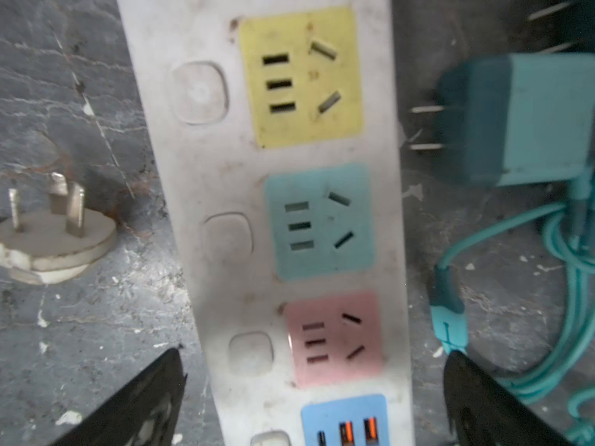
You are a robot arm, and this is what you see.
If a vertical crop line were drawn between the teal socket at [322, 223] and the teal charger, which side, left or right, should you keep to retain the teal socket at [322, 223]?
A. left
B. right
A

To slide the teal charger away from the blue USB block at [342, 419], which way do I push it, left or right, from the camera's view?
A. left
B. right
B

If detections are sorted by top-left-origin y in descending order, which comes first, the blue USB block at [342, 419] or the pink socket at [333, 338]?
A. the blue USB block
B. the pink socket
A

